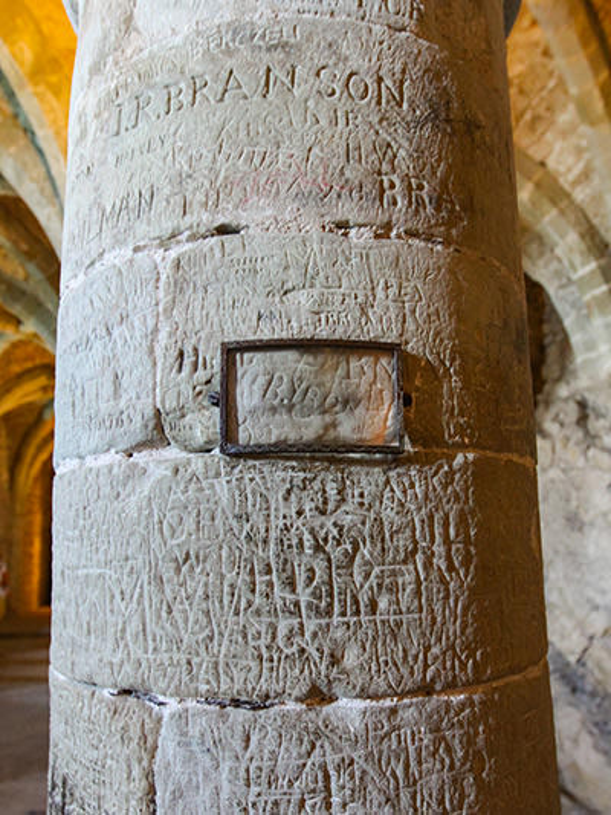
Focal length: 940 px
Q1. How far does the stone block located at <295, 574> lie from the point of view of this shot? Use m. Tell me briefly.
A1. 1.50 m from the camera.

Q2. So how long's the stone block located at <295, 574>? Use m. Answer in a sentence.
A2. My estimate is 0.77 m.

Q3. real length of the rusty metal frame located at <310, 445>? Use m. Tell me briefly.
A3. Probably 0.29 m.

